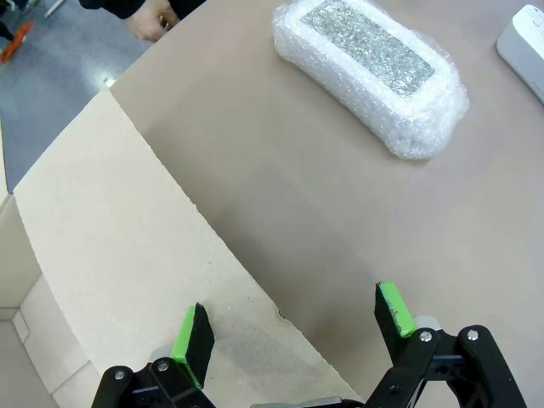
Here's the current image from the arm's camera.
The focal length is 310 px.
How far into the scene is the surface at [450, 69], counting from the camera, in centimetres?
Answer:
18.9 cm
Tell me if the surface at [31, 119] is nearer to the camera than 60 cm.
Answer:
no
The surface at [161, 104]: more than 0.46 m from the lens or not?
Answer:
no
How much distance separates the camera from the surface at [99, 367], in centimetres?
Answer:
15.3 cm
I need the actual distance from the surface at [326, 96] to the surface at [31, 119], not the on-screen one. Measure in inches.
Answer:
79.3 in
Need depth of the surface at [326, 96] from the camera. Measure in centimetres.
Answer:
25.6 cm
